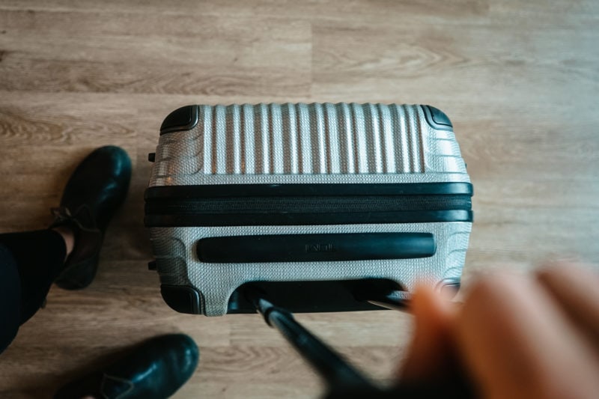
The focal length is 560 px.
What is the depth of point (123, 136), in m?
0.993
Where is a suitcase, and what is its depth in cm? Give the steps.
Location: (304, 204)
Edges: (147, 213), (470, 195)
Span in pixels = √((470 − 147)² + (213 − 195)²) = 324 px
Real span ≈ 41.2 cm
Distance = focal length × real span ÷ span in pixels = 560 × 41.2 ÷ 324 = 71.2 cm
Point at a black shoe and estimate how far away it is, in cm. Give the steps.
Location: (90, 210)
Edges: (68, 288), (110, 146)
Span in pixels = √((110 − 68)² + (288 − 146)²) = 148 px
Real span ≈ 25.2 cm
Distance = focal length × real span ÷ span in pixels = 560 × 25.2 ÷ 148 = 95.4 cm
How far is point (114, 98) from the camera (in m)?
0.994
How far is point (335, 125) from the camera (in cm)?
72.2
